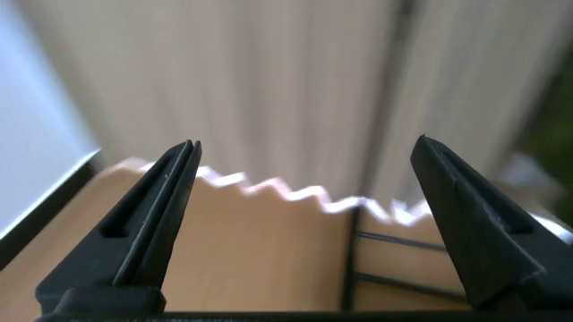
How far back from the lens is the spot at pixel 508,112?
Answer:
0.784 m
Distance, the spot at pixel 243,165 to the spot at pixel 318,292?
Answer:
0.572 m
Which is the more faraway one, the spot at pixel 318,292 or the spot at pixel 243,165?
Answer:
the spot at pixel 243,165
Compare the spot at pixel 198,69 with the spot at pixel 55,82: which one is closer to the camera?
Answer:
the spot at pixel 198,69
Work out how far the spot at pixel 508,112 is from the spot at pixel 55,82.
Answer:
1.514 m
